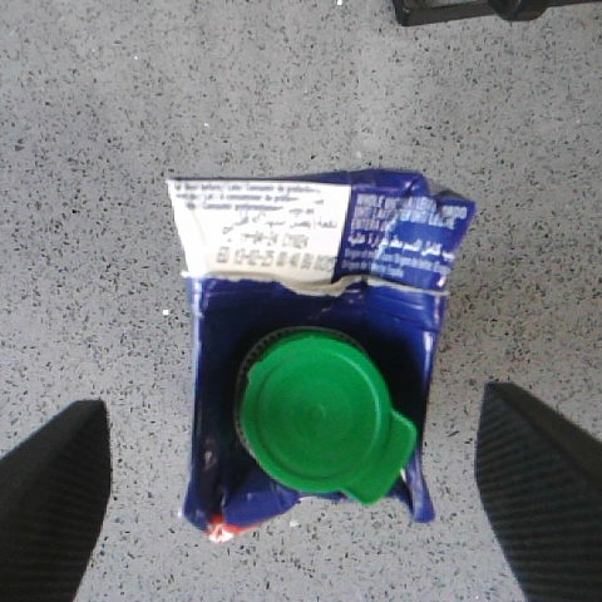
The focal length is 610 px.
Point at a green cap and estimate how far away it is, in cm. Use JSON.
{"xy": [319, 427], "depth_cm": 13.0}
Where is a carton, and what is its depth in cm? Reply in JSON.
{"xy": [324, 281], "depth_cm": 13.8}
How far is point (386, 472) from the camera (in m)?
0.124
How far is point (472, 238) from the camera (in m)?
0.349
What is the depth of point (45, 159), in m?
0.339
